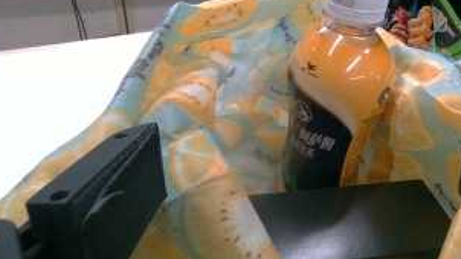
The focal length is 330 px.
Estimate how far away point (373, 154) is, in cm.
23.5
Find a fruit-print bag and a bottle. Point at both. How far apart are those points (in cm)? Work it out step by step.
Fruit-print bag: at (203, 84), depth: about 14.0 cm
Bottle: at (341, 64), depth: about 16.9 cm
Gap in the image plane: about 6.5 cm
Depth gap = 16.9 - 14.0 = 2.9 cm
Straight-line distance = sqrt(gap in the image plane^2 + depth gap^2) = sqrt(6.5^2 + 2.9^2) = 7.1 cm
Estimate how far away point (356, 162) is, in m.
0.209
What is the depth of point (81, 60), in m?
0.404
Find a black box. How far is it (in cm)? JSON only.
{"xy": [359, 235], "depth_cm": 17.6}
